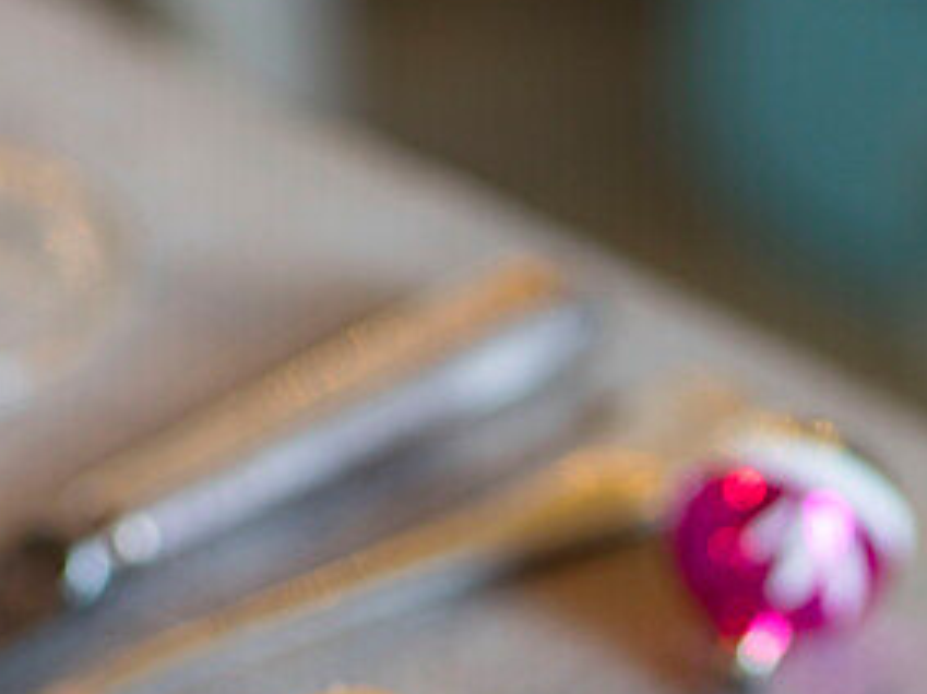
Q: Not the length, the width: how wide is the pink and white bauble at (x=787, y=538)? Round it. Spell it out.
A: Three centimetres
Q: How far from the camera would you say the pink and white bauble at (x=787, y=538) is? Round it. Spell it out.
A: Eighty centimetres
